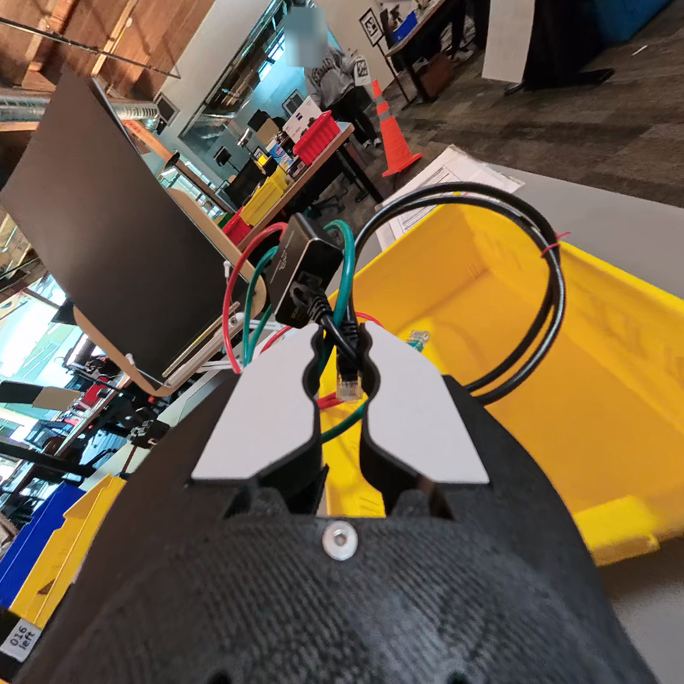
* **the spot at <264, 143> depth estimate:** 473.1 centimetres
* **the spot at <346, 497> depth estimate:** 20.0 centimetres
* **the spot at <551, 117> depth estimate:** 168.2 centimetres
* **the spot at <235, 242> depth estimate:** 177.5 centimetres
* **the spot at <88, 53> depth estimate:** 371.0 centimetres
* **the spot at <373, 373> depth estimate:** 9.9 centimetres
